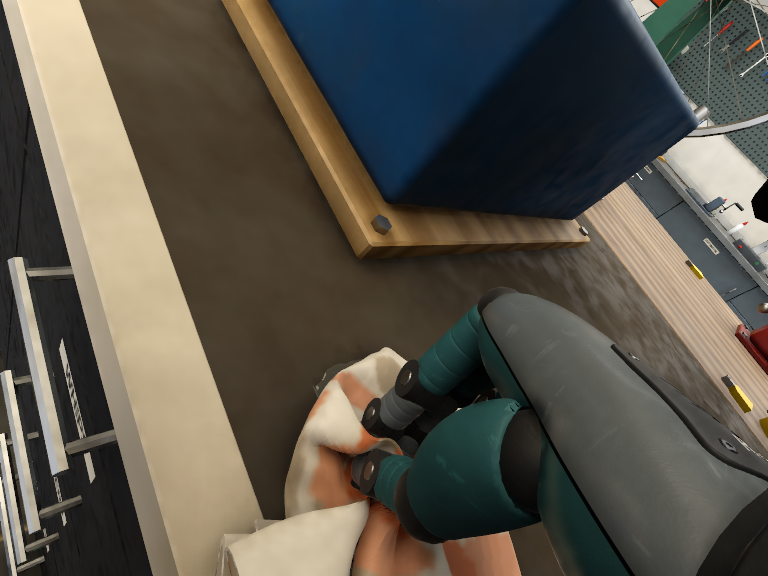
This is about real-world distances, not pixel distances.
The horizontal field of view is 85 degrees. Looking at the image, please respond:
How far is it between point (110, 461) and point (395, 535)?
254 mm

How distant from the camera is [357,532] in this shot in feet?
0.486

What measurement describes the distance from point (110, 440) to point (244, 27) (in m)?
0.319

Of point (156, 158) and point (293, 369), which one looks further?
point (156, 158)

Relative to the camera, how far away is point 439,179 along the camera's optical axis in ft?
0.950

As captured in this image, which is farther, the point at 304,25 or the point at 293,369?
the point at 304,25

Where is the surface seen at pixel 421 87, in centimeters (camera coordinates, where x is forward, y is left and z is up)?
(25.9, -2.3, 12.5)

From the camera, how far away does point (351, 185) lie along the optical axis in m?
0.281

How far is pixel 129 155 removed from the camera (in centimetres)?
20.6

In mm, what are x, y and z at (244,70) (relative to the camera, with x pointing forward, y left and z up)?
(315, 106, 165)

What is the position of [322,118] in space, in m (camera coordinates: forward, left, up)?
(0.309, 0.046, 0.126)

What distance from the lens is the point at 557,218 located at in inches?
20.41

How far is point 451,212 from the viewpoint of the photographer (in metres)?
0.354

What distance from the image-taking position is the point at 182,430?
15.2cm

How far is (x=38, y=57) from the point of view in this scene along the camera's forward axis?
20.6 cm

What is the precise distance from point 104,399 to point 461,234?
11.66 inches

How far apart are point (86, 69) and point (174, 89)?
4.6 cm

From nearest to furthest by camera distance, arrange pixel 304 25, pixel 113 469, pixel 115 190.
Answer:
pixel 115 190 → pixel 113 469 → pixel 304 25

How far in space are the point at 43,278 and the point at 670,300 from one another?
891 millimetres

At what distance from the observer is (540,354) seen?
0.101 metres

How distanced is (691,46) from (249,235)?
4.635m

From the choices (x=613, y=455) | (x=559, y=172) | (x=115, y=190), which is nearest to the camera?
(x=613, y=455)

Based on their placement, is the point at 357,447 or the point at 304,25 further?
the point at 304,25
